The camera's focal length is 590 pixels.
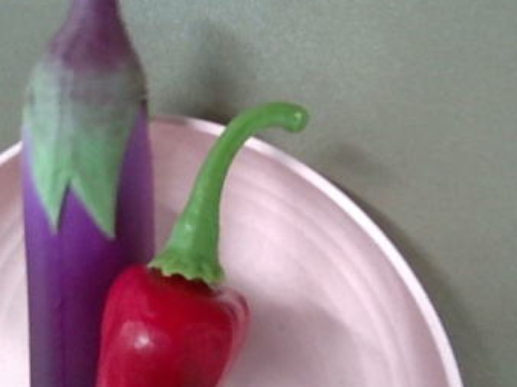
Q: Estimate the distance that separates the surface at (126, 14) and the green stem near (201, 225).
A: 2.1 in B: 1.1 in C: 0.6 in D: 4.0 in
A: D
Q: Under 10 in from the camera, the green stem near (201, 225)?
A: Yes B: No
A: A
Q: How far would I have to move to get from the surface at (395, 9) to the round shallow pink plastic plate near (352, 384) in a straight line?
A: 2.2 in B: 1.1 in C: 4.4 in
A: C
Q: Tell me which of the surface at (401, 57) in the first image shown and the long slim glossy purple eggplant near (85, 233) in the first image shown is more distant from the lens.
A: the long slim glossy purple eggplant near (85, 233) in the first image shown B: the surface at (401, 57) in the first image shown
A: B
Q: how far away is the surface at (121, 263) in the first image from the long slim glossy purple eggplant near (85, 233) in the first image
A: 0.5 in.
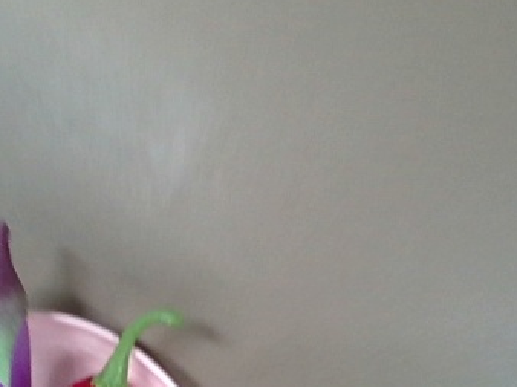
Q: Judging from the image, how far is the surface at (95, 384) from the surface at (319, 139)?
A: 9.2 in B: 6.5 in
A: B
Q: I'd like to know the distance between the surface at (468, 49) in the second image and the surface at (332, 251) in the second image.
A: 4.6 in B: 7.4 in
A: A
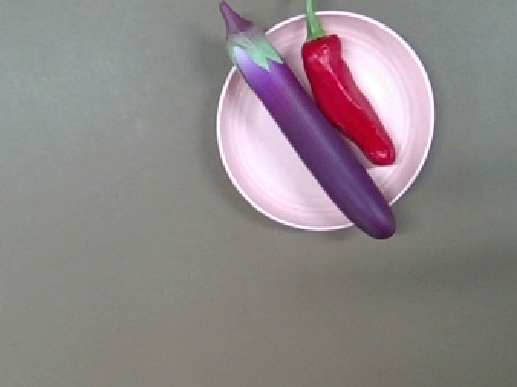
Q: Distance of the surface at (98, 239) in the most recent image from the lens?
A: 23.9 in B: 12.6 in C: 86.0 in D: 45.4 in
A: A
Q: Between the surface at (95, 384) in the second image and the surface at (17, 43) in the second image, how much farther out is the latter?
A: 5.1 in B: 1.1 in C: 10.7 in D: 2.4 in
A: D
